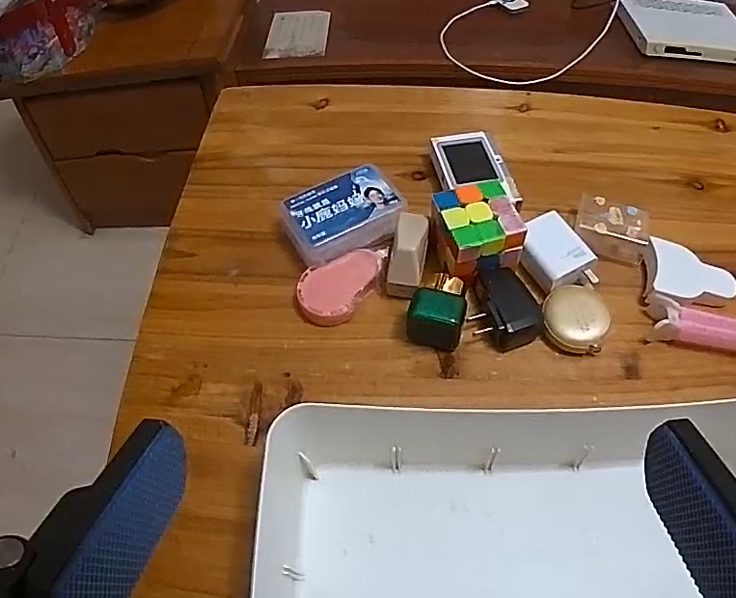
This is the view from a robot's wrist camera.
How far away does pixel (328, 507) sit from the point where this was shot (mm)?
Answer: Roughly 355 millimetres.
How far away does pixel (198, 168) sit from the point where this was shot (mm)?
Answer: Roughly 524 millimetres.
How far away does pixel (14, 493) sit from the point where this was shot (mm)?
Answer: Roughly 1008 millimetres.
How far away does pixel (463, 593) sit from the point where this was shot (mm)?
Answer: Roughly 322 millimetres.
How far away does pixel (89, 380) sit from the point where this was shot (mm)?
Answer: Roughly 1145 millimetres.
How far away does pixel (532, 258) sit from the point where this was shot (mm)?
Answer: Roughly 429 millimetres.
